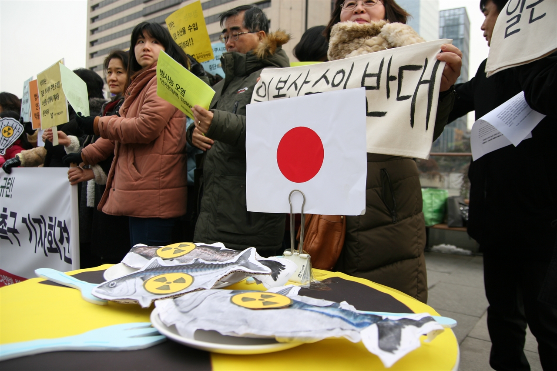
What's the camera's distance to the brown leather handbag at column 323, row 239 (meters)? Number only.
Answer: 1.48
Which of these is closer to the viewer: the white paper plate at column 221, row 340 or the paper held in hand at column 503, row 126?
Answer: white paper plate
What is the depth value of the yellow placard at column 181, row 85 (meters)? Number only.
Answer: 1.61
